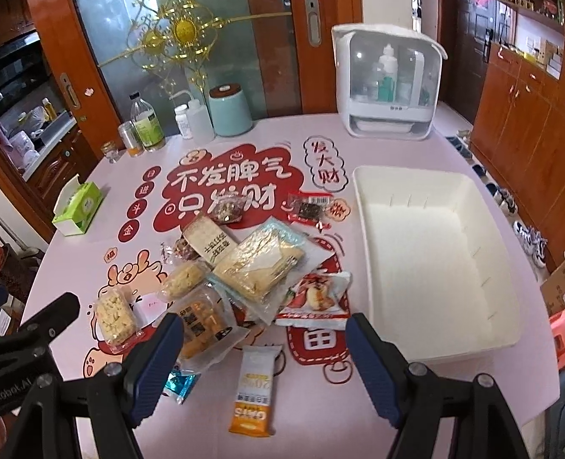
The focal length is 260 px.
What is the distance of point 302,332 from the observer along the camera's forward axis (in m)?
0.322

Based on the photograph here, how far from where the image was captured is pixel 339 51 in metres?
0.473

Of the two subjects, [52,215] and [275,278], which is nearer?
[275,278]

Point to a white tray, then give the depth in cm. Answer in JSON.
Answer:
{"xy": [434, 260], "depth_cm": 36.9}

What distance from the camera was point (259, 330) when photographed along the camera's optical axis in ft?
1.076

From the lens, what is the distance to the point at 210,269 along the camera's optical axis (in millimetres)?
361

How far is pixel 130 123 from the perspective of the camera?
611mm

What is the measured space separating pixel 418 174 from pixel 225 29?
58.8 centimetres

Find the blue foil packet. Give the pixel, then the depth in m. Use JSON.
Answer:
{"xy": [179, 385], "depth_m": 0.267}

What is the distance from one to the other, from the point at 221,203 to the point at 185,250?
0.359ft

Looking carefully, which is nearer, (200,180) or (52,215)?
(200,180)

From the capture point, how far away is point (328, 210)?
45.6 centimetres

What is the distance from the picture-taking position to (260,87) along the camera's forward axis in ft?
2.249

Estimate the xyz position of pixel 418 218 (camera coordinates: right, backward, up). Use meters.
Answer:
(0.246, -0.425, 0.023)

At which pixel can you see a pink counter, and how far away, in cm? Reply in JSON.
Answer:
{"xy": [412, 158], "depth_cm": 54.3}

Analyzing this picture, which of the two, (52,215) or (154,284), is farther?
(52,215)

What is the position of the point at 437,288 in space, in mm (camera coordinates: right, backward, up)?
(237, -338, -85)

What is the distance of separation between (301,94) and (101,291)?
0.705 metres

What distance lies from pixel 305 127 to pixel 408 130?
0.887 ft

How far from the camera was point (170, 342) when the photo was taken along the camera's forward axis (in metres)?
0.094
